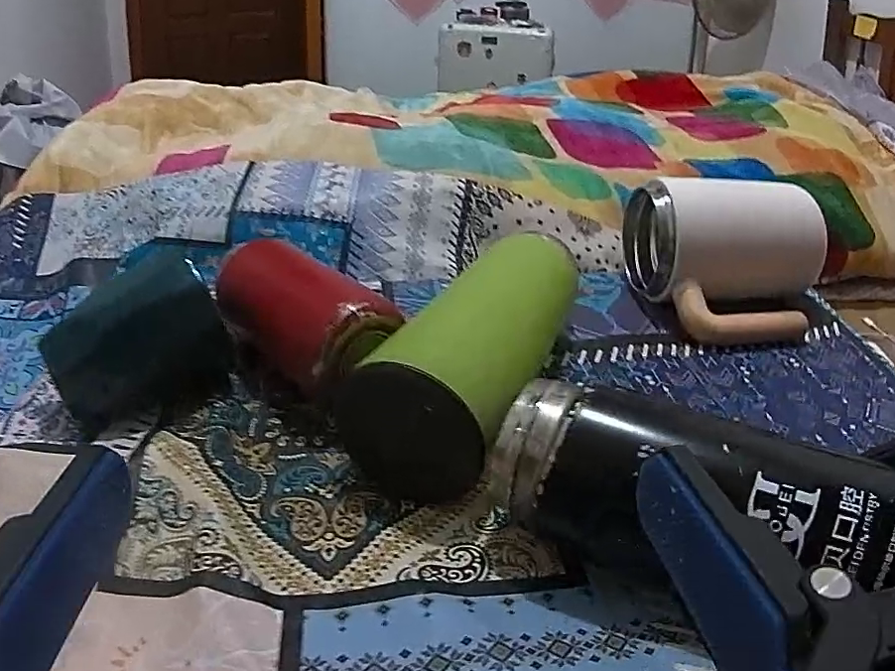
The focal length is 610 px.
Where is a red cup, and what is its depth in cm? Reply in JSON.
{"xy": [304, 323], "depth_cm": 27.7}
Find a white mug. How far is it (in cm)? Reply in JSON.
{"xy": [731, 232], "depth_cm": 34.1}
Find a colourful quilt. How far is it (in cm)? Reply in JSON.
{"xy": [583, 132], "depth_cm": 86.4}
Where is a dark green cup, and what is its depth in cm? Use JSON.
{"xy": [136, 342], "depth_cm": 27.0}
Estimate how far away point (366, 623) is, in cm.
17.9
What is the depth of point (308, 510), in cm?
23.3
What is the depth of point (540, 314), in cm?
29.0
